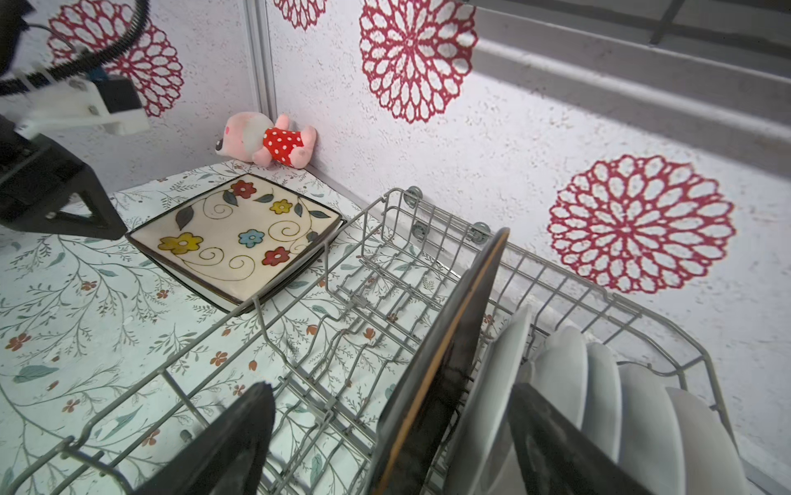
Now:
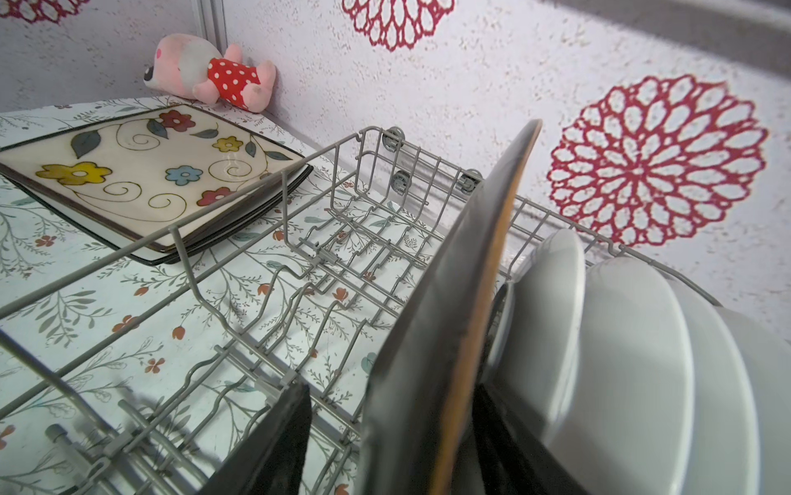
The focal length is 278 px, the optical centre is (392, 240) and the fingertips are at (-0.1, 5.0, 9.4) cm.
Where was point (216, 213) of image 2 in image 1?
[279, 276]
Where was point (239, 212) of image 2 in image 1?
[293, 268]
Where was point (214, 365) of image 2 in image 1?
[279, 392]
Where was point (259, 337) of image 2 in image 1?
[308, 370]
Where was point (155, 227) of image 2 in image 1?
[236, 286]
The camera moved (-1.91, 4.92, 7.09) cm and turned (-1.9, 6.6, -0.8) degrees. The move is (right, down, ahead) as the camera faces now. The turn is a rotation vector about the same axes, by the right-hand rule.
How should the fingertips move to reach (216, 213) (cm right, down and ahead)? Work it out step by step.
Same point in image 1: (279, 276)
Lens distortion: small, but non-square pixels can throw off triangulation
Depth by eye ≈ 27.1 cm
Right of the camera ≈ -17.2 cm
Down from the camera ≈ -2.4 cm
Offset = (right, down, depth) - fingertips = (-17.2, -2.4, 27.1) - (-0.1, 5.0, 9.4) = (-17.1, -7.4, 17.7) cm
Is that point where the fingertips would close? no
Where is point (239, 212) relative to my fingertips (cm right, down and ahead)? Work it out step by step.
Same point in image 1: (293, 268)
Lens distortion: small, but non-square pixels can throw off triangulation
Depth by eye ≈ 29.0 cm
Right of the camera ≈ -16.0 cm
Down from the camera ≈ -2.7 cm
Offset = (right, down, depth) - fingertips = (-16.0, -2.7, 29.0) - (-0.1, 5.0, 9.4) = (-15.9, -7.7, 19.6) cm
Is that point where the fingertips would close? no
